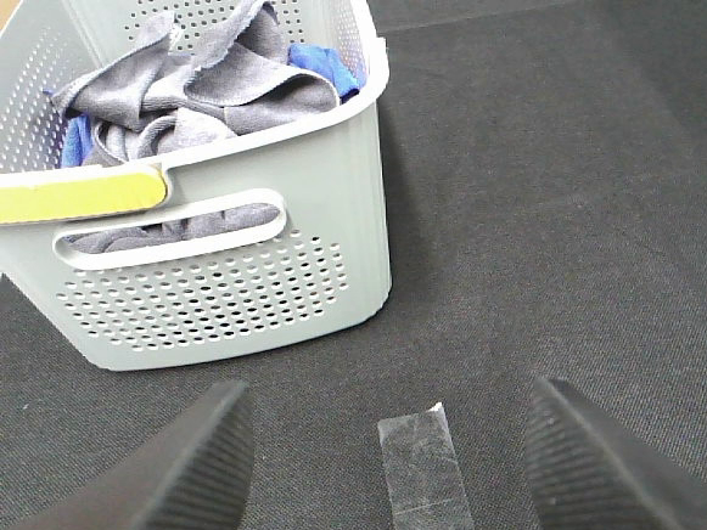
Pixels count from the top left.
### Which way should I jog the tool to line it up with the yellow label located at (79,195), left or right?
Left.

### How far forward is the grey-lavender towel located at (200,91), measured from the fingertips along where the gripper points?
37.7 cm.

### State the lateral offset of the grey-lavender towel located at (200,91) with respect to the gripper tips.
Left 13.7 cm.

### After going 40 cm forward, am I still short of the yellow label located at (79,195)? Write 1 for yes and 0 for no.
0

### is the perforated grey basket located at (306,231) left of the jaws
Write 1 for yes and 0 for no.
1

